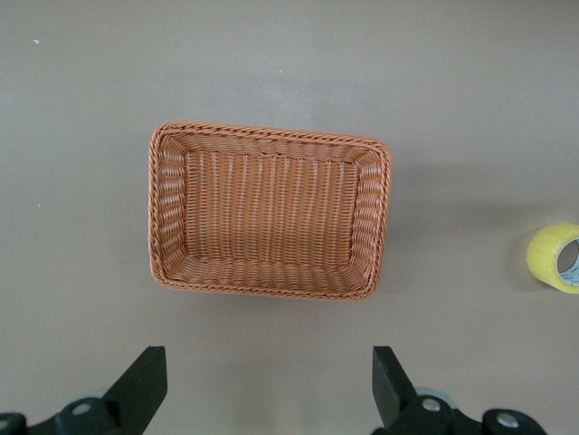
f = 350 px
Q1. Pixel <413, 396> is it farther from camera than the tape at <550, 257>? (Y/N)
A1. N

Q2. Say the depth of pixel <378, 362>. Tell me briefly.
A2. The depth of pixel <378, 362> is 0.138 meters.

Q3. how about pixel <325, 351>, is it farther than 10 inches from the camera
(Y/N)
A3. Y

